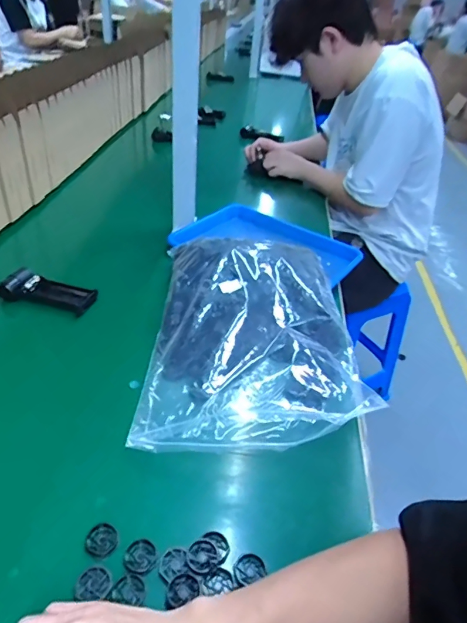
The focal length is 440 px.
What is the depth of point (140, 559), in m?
0.42
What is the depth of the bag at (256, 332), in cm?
65.3
